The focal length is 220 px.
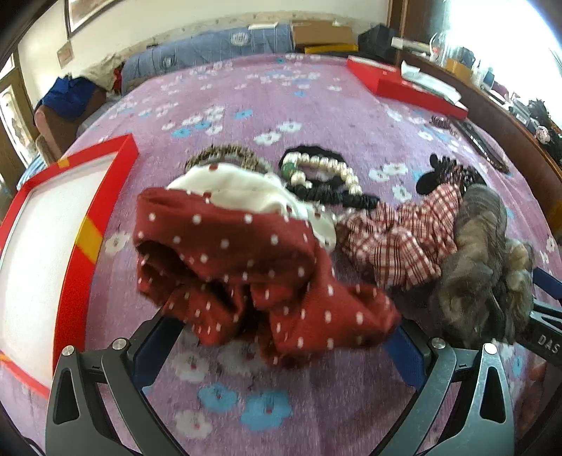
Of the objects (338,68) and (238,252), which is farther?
(338,68)

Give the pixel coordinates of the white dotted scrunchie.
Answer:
(253, 196)

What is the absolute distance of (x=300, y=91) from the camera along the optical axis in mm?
289

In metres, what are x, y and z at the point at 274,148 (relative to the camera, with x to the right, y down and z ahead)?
(-0.005, -0.082, 0.194)

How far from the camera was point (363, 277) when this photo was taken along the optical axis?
11.9 cm

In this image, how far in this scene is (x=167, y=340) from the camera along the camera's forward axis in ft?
0.270

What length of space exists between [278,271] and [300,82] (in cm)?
38.1

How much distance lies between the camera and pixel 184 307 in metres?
0.079

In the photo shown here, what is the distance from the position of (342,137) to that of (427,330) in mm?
197

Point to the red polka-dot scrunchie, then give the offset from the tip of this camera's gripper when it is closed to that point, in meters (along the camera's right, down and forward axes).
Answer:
[253,274], offset (-0.008, -0.022, -0.063)

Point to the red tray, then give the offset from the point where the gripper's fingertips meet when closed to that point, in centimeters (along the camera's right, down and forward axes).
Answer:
(102, 225), offset (-15.1, -4.3, 0.8)

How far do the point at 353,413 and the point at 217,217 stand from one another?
11.3cm

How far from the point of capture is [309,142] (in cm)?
20.0

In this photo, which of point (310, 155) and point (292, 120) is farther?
point (292, 120)

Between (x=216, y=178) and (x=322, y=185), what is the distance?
0.096 metres

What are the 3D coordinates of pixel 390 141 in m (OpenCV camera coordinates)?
(0.126, -0.106, 0.208)

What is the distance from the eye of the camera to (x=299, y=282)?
0.069 m

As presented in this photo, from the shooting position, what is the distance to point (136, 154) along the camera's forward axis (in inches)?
7.74

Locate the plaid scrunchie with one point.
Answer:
(404, 239)

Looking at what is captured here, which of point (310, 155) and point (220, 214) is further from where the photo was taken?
point (310, 155)

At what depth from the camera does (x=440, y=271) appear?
0.084m
